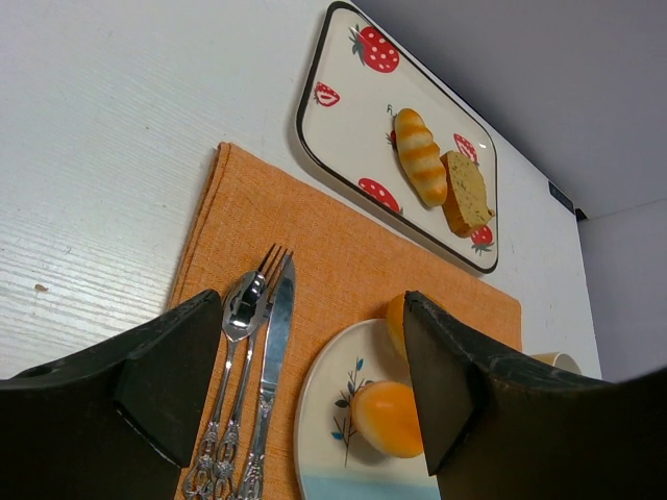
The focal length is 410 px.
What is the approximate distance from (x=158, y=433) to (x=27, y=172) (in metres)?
0.25

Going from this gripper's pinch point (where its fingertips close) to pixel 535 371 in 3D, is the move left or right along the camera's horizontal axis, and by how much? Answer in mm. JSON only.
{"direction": "right", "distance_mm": 44}

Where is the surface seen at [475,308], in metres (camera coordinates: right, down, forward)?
(0.189, 0.069, 0.515)

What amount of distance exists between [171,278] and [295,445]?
0.16 metres

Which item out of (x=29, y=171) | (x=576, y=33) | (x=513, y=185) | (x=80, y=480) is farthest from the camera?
(x=513, y=185)

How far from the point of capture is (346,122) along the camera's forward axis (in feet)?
1.55

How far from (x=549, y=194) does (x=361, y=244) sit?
583 millimetres

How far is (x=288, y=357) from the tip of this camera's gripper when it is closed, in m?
0.20

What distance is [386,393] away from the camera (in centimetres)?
33.4

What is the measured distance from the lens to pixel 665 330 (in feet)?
2.40

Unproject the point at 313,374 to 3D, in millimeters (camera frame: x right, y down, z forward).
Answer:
(-10, 99, 334)

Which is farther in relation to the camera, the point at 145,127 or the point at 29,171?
the point at 145,127

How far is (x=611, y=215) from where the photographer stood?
0.88 meters

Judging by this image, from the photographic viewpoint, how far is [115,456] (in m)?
0.07

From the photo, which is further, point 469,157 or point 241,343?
point 469,157

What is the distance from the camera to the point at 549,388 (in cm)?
6.0

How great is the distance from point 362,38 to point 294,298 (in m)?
0.38

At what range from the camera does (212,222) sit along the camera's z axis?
31.3cm

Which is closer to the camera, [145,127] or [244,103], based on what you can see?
[145,127]

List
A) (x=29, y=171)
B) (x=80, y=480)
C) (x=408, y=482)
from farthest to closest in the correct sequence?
(x=408, y=482), (x=29, y=171), (x=80, y=480)

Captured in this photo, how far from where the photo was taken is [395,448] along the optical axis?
319 mm

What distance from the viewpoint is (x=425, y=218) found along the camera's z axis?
1.709 ft

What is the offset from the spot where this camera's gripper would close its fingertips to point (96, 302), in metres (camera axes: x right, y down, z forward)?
(-0.144, 0.015, 0.116)

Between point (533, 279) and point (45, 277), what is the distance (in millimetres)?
660

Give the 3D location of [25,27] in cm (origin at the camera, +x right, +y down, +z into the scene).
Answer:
(-21.1, -15.9, 28.5)

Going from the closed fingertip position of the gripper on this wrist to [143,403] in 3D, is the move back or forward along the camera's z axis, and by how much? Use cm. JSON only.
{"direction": "back", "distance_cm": 6.3}

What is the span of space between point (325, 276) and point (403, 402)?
12.9cm
